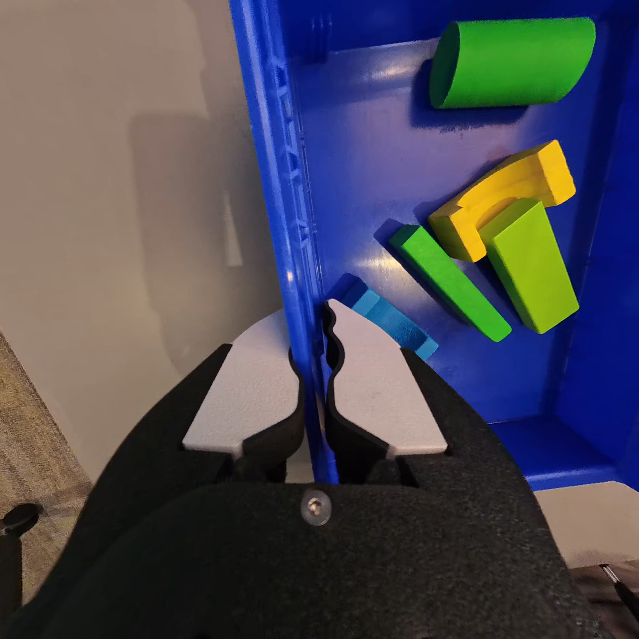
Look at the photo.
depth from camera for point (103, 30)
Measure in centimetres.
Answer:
13.5cm
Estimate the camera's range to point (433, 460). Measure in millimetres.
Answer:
62mm
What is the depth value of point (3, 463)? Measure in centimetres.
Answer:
111.4cm
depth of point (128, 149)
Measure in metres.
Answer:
0.152m
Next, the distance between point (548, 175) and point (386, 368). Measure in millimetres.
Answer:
141mm
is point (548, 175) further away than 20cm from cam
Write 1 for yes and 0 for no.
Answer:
0
